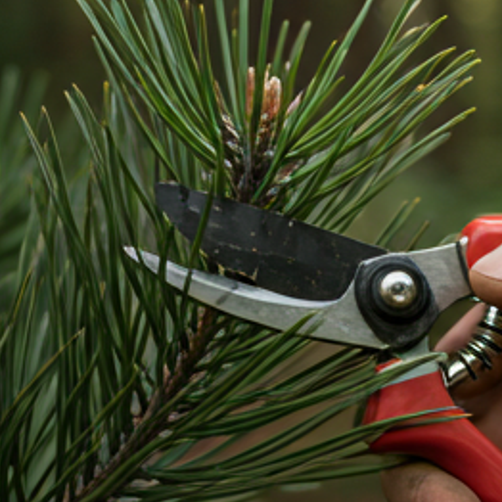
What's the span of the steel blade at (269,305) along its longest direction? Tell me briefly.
I'd say 6 cm.
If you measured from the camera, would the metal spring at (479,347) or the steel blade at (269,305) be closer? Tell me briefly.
the steel blade
